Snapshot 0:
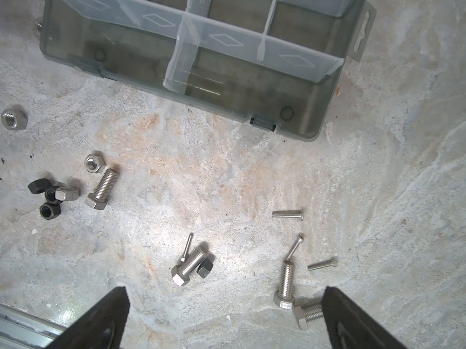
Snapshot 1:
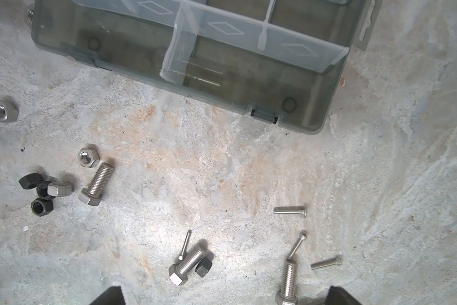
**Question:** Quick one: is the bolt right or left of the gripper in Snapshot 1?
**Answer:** left

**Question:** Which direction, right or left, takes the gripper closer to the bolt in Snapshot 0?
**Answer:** left

